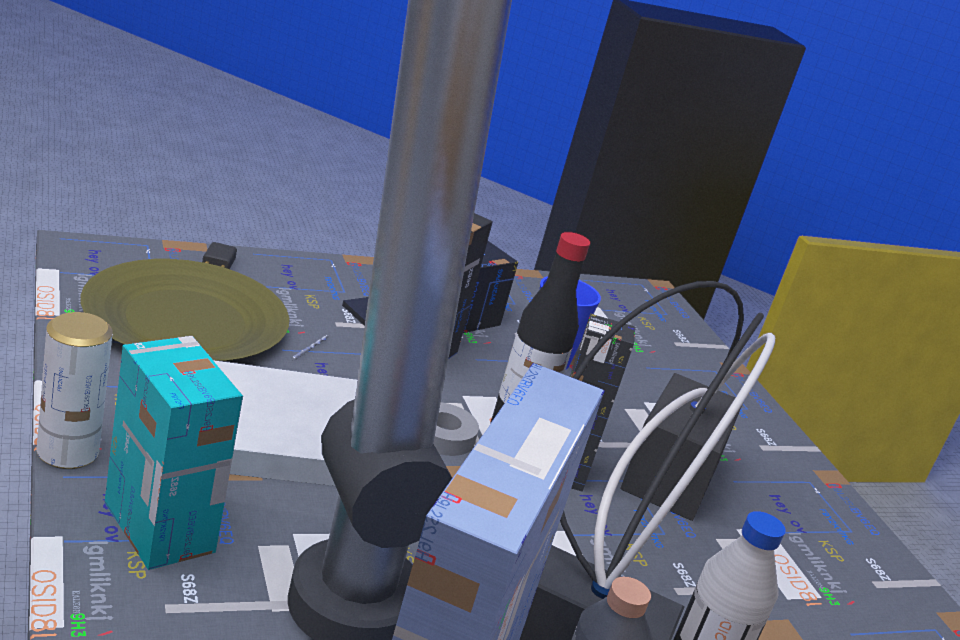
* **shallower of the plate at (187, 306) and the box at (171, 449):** box
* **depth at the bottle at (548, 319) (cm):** 117.7
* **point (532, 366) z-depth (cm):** 79.0
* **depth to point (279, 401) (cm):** 115.0
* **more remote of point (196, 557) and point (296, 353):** point (296, 353)
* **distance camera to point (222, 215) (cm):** 312.9
